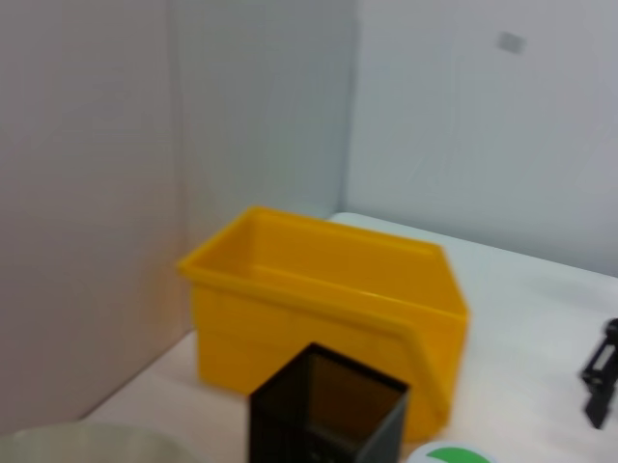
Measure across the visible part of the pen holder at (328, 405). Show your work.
True span: about 9.1 cm
Opposite edges: (249, 403), (405, 403)
Apparent span = 405 - 249 = 156 px
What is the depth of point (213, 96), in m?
0.526
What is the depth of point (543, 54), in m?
0.736
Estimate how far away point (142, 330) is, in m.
0.515
